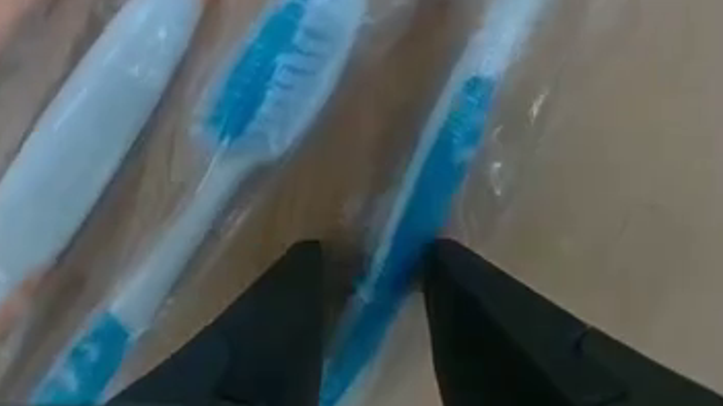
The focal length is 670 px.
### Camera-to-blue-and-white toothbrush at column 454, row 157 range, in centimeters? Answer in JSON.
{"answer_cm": 10.6}

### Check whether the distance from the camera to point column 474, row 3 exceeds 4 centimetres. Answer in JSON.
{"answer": true}

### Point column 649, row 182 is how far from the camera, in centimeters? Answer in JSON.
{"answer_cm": 11.0}

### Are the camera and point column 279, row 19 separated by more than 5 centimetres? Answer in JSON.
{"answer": true}

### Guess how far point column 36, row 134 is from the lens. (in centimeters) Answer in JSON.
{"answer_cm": 10.1}

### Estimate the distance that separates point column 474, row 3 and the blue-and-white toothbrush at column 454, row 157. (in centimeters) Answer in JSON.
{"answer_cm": 2.4}

